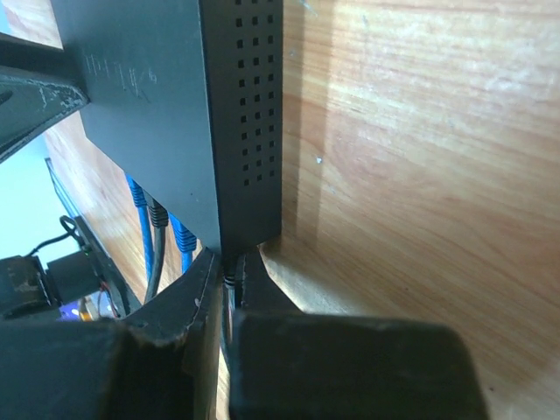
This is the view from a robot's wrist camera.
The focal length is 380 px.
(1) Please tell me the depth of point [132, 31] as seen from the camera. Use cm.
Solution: 12.1
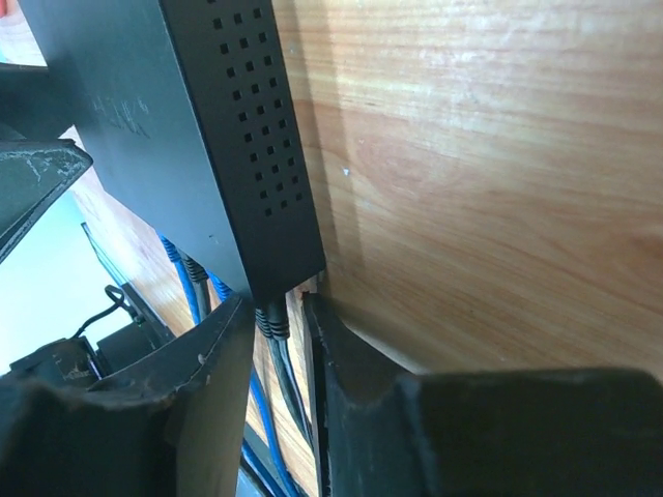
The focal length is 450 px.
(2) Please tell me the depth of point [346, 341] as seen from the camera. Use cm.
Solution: 9.7
